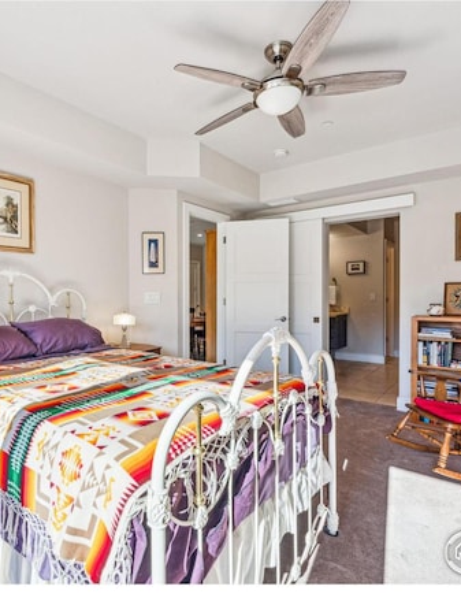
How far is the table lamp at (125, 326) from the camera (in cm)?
358.6
